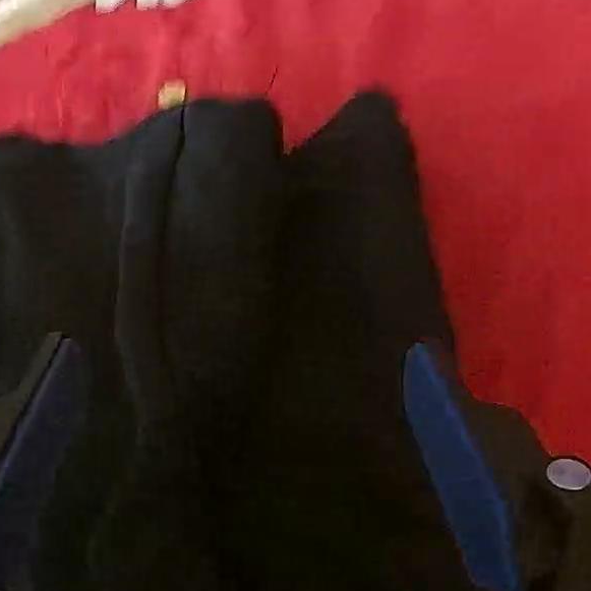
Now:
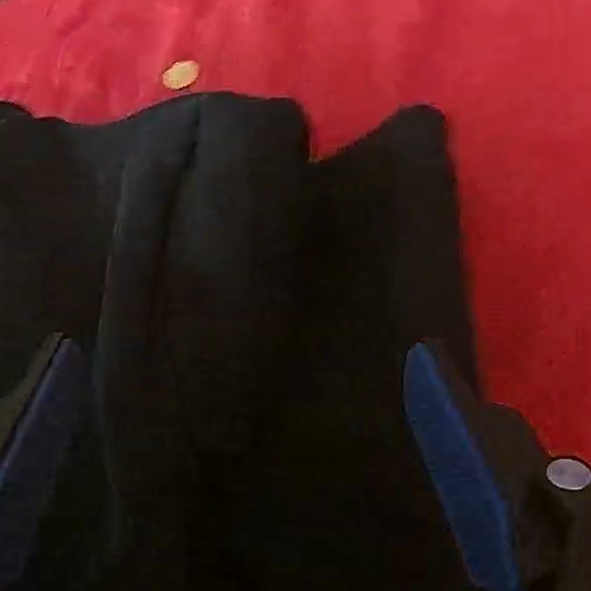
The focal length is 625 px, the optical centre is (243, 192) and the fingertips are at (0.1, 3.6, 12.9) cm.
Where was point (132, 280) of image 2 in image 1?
[133, 288]
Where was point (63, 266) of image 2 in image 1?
[70, 278]
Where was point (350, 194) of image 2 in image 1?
[323, 189]
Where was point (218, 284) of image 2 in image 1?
[204, 284]
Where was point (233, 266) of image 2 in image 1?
[218, 265]
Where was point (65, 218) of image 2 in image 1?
[73, 232]
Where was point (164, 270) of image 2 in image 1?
[159, 278]
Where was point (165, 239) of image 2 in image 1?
[161, 248]
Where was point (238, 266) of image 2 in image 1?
[223, 264]
